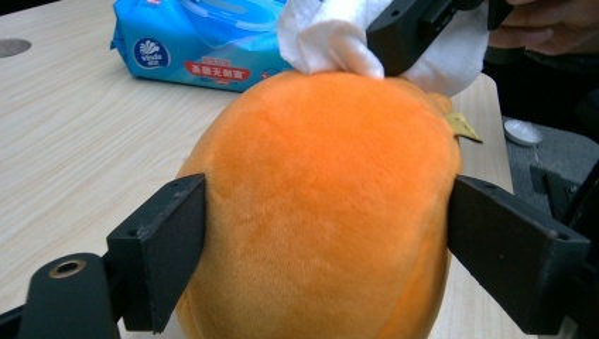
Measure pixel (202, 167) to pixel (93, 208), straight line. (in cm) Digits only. 14.6
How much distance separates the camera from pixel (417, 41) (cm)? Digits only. 11.2
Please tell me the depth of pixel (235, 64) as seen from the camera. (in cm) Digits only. 27.6
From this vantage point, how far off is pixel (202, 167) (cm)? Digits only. 9.2
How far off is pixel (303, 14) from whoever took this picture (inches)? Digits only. 4.2
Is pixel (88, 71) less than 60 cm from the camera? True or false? True
